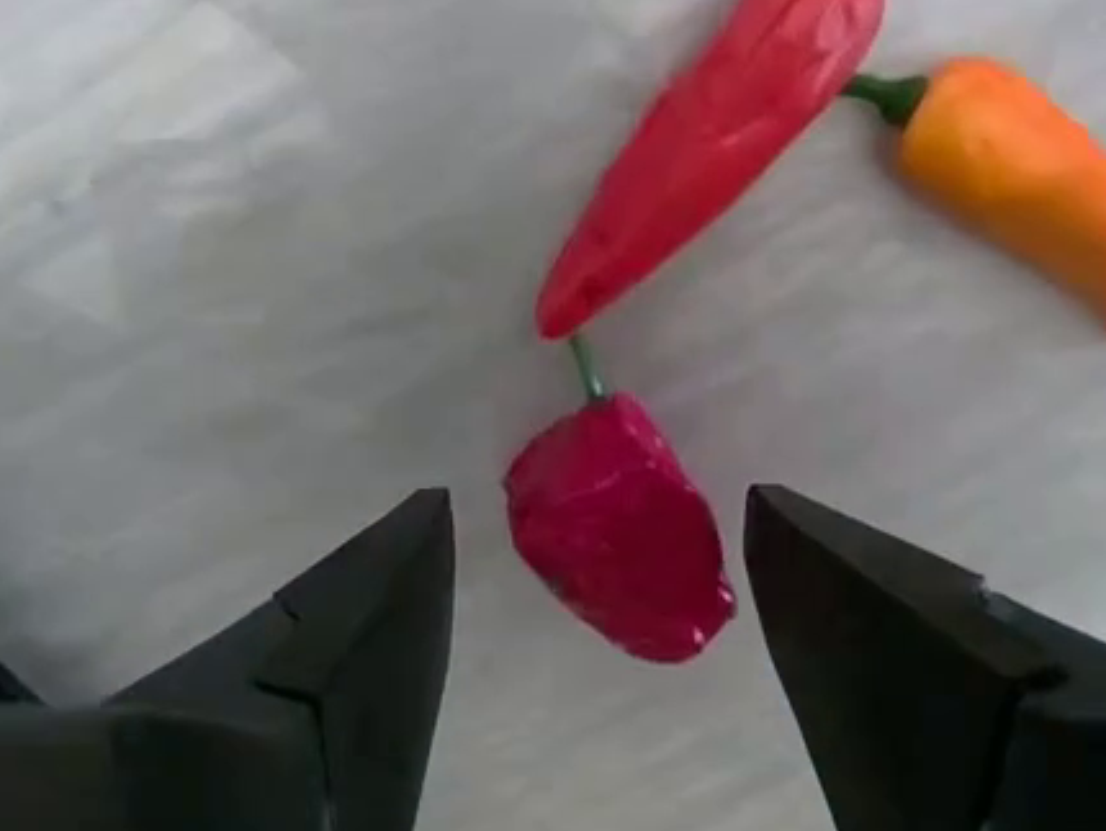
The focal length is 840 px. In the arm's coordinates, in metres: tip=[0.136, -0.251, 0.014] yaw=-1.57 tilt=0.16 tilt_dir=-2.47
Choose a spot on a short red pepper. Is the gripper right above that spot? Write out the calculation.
Short red pepper: at (616, 526)
Where the gripper would land: (595, 530)
Error right in the picture ≈ 0.001 m
Error up in the picture ≈ 0.005 m
Picture right, in the arm's axes = (cos(yaw), sin(yaw)) = (cos(-1.57), sin(-1.57)) = (0.001, -1.000)
Picture up, in the arm's axes = (-sin(yaw), cos(yaw)) = (1.000, 0.001)
Move = error right × picture right + error up × picture up = 0.001 × (0.001, -1.000) + 0.005 × (1.000, 0.001) = (0.005, -0.001) m
Target = tip + move = (0.136, -0.251) + (0.005, -0.001) = (0.141, -0.252) m
Distance to move = √(0.005² + (-0.001)²) = 0.005 m
Lined up (within 0.02 m)? 0.005 < 0.02, so yes
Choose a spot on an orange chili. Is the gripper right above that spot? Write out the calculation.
Orange chili: at (1032, 160)
Where the gripper would land: (595, 530)
Error right in the picture ≈ 0.048 m
Error up in the picture ≈ 0.046 m
Picture right, in the arm's axes = (cos(yaw), sin(yaw)) = (cos(-1.57), sin(-1.57)) = (0.001, -1.000)
Picture up, in the arm's axes = (-sin(yaw), cos(yaw)) = (1.000, 0.001)
Move = error right × picture right + error up × picture up = 0.048 × (0.001, -1.000) + 0.046 × (1.000, 0.001) = (0.046, -0.048) m
Target = tip + move = (0.136, -0.251) + (0.046, -0.048) = (0.182, -0.299) m
Distance to move = √(0.046² + (-0.048)²) = 0.066 m
Lined up (within 0.02 m)? 0.066 ≥ 0.02, so no
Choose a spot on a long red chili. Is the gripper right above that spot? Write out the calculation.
Long red chili: at (718, 119)
Where the gripper would land: (595, 530)
Error right in the picture ≈ 0.012 m
Error up in the picture ≈ 0.051 m
Picture right, in the arm's axes = (cos(yaw), sin(yaw)) = (cos(-1.57), sin(-1.57)) = (0.001, -1.000)
Picture up, in the arm's axes = (-sin(yaw), cos(yaw)) = (1.000, 0.001)
Move = error right × picture right + error up × picture up = 0.012 × (0.001, -1.000) + 0.051 × (1.000, 0.001) = (0.051, -0.012) m
Target = tip + move = (0.136, -0.251) + (0.051, -0.012) = (0.187, -0.263) m
Distance to move = √(0.051² + (-0.012)²) = 0.052 m
Lined up (within 0.02 m)? 0.052 ≥ 0.02, so no
